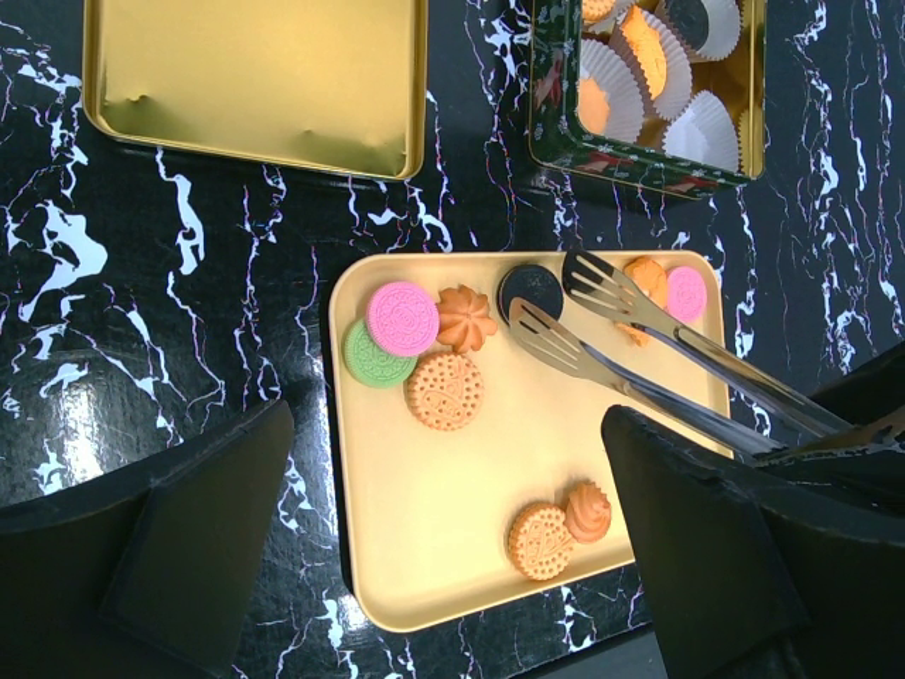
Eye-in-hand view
### In a horizontally flipped, selfie-style version of this photo, is the yellow rectangular tray near [316, 85] on the left or right?
(A) right (B) left
(A)

### Would cropping away the left half of the photo leave the yellow rectangular tray near [316, 85] in it?
(A) yes (B) no
(B)

